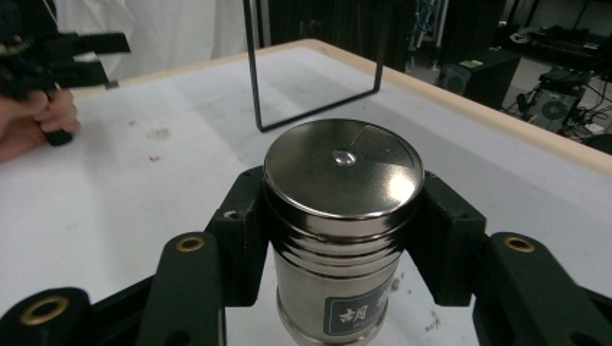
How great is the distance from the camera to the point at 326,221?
69mm

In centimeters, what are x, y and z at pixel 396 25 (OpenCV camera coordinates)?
(55.4, -90.1, 191.2)

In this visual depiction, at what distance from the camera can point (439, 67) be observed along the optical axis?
7.751 feet

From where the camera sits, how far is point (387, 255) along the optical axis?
0.259 ft

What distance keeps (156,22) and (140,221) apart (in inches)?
62.74

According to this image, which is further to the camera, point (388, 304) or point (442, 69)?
point (442, 69)

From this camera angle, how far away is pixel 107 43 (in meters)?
0.359

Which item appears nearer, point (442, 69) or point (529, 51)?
point (442, 69)

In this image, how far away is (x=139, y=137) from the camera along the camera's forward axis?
1.237ft

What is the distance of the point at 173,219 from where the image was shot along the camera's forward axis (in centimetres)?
27.4

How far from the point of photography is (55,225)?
27.0cm

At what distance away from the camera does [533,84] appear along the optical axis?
6.990 feet

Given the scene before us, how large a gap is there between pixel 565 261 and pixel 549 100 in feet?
4.537

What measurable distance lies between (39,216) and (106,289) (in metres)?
0.118

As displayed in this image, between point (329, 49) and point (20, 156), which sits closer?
point (20, 156)

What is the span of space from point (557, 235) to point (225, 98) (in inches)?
16.20

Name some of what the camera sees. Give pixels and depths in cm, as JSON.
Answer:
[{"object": "small metal canister", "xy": [344, 209], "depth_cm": 7.0}]

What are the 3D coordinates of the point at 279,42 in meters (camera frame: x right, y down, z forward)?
(-0.168, -0.825, 1.989)
